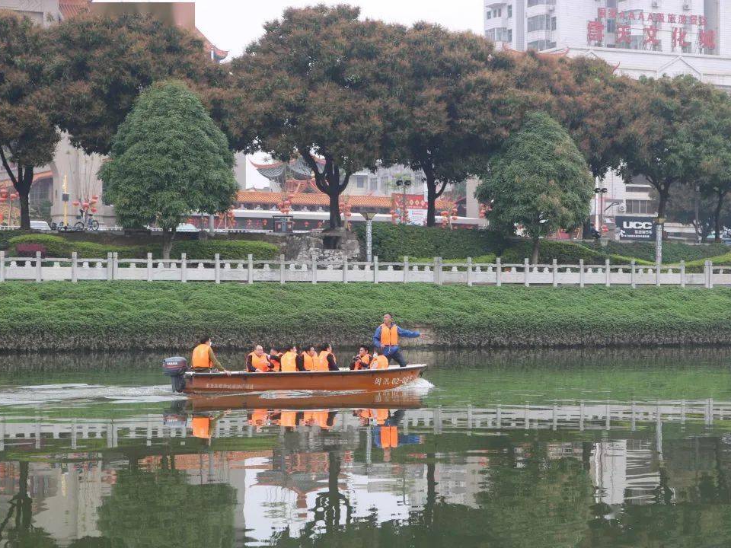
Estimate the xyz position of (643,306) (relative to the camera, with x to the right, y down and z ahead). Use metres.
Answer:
(11.39, 1.32, 47.66)

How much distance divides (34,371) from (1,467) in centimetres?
1460

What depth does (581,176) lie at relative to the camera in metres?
55.3

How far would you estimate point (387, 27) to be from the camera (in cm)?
5559

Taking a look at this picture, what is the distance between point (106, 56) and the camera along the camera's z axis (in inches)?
2024

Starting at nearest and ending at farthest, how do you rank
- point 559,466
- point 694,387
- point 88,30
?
1. point 559,466
2. point 694,387
3. point 88,30

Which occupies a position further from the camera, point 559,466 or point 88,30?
point 88,30

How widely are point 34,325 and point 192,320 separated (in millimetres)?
5200

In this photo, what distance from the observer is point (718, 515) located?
14.7m

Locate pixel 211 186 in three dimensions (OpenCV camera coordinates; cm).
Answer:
(-658, -375, 4984)

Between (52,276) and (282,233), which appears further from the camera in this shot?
(282,233)

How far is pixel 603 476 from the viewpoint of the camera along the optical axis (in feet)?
55.9

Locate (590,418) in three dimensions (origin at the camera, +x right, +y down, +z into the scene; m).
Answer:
(4.48, 2.89, 23.21)

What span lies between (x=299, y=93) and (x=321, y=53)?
2344mm

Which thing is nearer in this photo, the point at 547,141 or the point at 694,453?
the point at 694,453

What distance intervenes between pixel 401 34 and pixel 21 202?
64.2 feet

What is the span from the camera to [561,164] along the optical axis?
5439 centimetres

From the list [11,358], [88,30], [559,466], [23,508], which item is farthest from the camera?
[88,30]

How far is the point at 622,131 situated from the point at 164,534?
50715 mm

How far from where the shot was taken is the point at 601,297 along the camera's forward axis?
1898 inches

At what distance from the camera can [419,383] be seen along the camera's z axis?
28787mm

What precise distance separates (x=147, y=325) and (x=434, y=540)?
26.8 meters

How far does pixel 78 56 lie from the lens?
5126 cm
